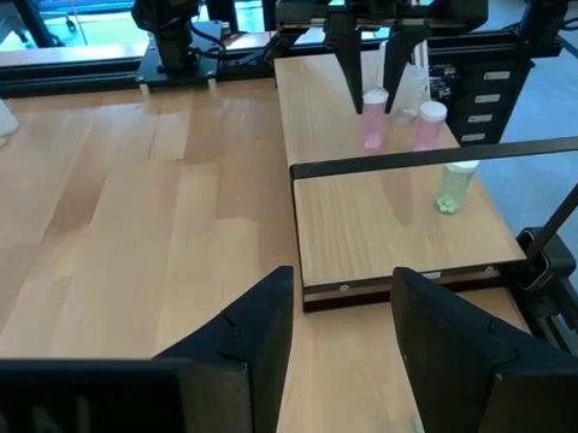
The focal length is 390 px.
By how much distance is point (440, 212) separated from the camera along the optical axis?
0.373 meters

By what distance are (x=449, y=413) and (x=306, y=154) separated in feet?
1.276

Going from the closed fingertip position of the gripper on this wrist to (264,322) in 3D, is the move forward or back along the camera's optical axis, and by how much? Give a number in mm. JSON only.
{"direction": "back", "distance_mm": 37}

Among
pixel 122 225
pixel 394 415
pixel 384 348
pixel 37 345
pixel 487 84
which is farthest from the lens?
pixel 487 84

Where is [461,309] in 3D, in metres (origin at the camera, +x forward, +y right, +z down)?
(0.074, 0.034, 0.018)

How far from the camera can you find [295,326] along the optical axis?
0.352 metres

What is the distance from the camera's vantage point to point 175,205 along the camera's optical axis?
46.7 cm

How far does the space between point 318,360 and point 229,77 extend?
497 mm

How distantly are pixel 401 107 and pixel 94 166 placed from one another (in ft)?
1.330

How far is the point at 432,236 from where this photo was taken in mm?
354

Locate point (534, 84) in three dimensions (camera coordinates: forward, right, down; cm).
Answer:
(217.9, 142.5, -76.7)

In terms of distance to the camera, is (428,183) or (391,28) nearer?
(391,28)

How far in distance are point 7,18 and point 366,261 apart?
3500mm

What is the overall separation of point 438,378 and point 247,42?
73.6 centimetres

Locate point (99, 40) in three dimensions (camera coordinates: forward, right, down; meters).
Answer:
(2.685, -1.274, -1.188)

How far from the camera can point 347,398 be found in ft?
1.006

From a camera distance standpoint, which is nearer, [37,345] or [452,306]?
[452,306]

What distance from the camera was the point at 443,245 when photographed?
345 millimetres

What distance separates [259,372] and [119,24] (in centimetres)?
334.3

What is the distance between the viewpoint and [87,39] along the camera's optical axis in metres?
2.713

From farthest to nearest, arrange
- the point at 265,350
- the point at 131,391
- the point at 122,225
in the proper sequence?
the point at 122,225
the point at 265,350
the point at 131,391

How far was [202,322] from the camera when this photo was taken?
1.185ft

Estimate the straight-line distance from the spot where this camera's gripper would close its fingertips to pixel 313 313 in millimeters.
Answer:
261

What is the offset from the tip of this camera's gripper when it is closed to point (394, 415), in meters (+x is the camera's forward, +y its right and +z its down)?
(0.187, 0.066, 0.135)

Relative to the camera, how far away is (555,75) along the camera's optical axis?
7.364 ft

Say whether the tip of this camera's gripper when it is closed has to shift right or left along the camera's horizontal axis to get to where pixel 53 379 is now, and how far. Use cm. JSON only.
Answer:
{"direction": "left", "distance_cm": 3.7}

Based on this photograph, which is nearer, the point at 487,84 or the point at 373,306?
the point at 373,306
